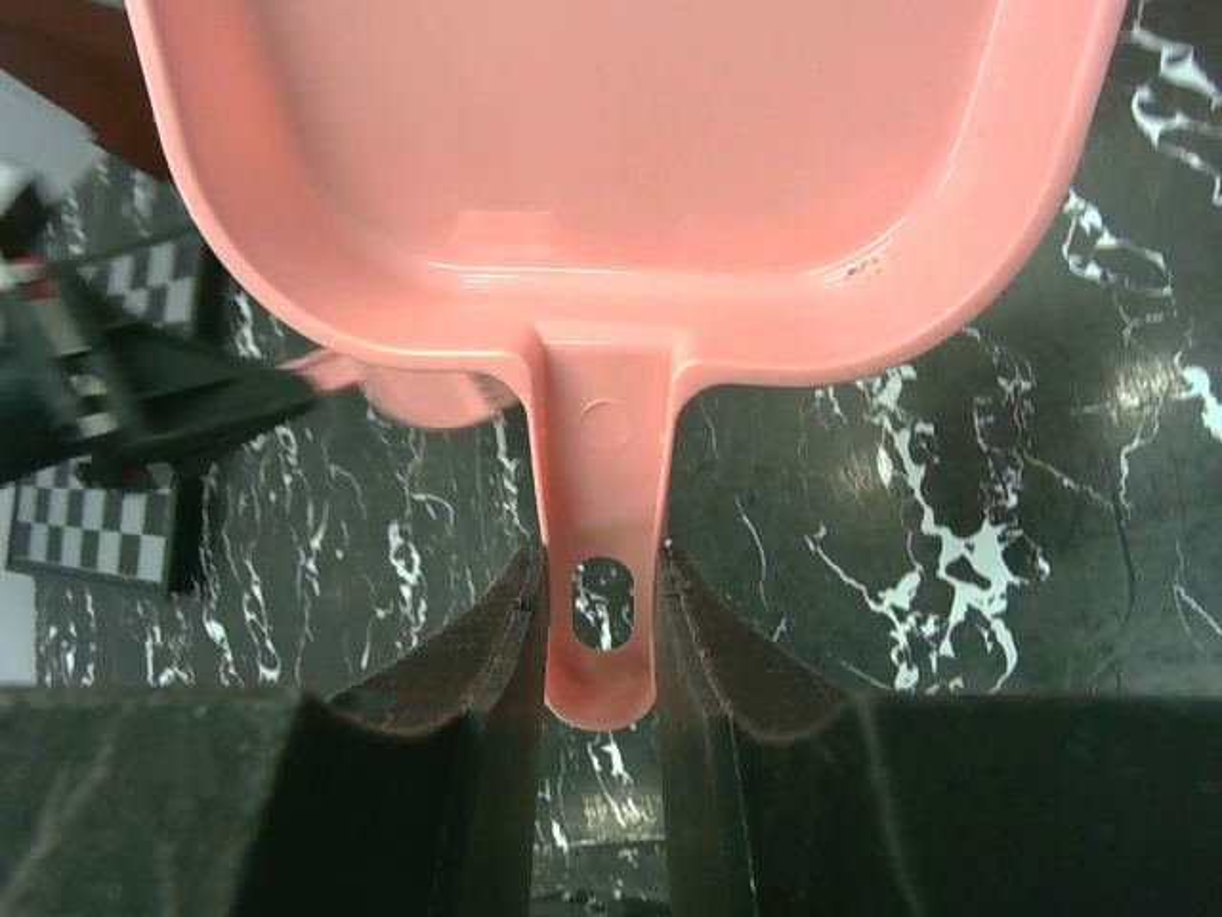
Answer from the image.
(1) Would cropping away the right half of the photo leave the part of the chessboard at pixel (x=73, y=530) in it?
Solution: yes
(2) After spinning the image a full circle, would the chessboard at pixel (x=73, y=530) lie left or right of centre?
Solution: left
